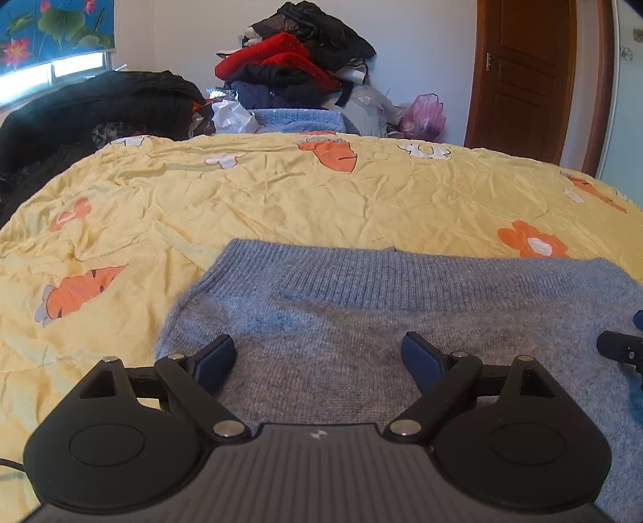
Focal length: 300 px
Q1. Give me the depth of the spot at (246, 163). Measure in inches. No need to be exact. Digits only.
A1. 15

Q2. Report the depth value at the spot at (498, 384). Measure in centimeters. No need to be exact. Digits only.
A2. 8

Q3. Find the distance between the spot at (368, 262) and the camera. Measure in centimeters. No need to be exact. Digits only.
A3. 21

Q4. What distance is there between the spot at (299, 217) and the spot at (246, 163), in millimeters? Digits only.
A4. 165

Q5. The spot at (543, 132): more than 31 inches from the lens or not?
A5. Yes

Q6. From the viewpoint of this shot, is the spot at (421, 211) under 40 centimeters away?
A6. Yes

